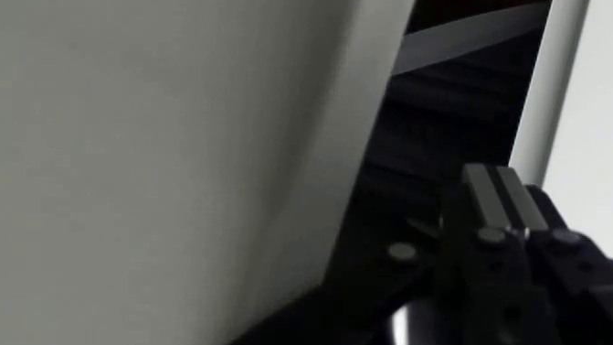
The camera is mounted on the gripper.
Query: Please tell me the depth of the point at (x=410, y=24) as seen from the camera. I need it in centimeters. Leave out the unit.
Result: 55.6
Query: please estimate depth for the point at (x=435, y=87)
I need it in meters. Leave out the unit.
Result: 0.557
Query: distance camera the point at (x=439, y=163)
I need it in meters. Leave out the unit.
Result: 0.569
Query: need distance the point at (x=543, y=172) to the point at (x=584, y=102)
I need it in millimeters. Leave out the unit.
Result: 48
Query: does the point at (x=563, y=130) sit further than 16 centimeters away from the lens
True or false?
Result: true
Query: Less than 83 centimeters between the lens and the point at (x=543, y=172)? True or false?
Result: true
